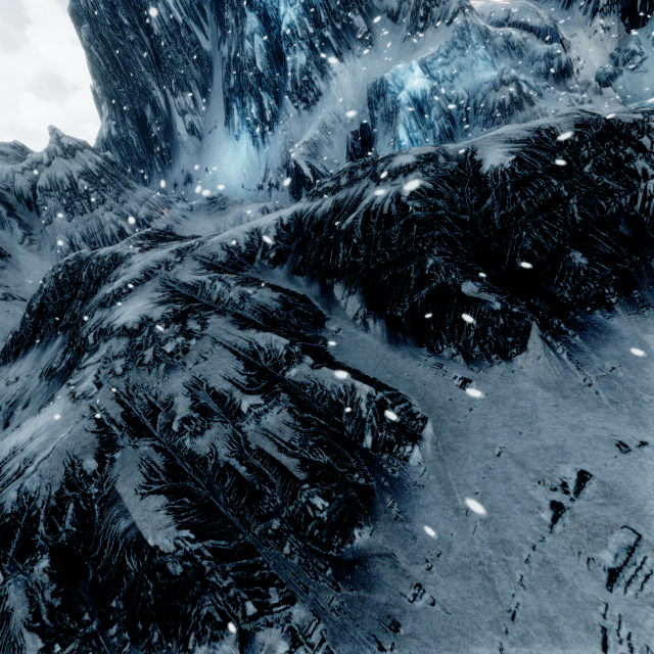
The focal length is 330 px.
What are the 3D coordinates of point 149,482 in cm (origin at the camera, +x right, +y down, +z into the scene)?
(-167, 146, 307)

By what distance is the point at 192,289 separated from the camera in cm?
535

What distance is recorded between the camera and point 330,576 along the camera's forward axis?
8.08 feet

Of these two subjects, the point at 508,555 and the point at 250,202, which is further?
the point at 250,202

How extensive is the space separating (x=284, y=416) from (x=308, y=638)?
1645 millimetres

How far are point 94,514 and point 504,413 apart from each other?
3.91 metres

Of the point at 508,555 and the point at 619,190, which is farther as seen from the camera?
the point at 619,190

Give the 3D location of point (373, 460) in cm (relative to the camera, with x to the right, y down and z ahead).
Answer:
(43, 124, 304)

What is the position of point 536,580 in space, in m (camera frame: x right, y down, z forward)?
(1.43, 1.73, 2.23)

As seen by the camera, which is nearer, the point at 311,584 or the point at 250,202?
the point at 311,584

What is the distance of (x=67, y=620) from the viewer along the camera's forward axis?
8.34 feet

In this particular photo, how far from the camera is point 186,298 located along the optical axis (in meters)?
5.11

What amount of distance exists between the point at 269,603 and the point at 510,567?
174cm

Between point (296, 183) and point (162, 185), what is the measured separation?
15512 mm

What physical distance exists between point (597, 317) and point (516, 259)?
3.45 feet

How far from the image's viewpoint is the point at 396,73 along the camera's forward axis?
464 inches

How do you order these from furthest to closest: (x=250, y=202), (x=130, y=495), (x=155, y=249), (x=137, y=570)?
1. (x=250, y=202)
2. (x=155, y=249)
3. (x=130, y=495)
4. (x=137, y=570)

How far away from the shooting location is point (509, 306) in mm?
3676

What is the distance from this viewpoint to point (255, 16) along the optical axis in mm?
18188

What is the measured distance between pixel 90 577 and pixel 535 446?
154 inches

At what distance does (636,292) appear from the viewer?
3459 mm

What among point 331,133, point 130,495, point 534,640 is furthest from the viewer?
point 331,133

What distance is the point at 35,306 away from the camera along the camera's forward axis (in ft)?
27.7
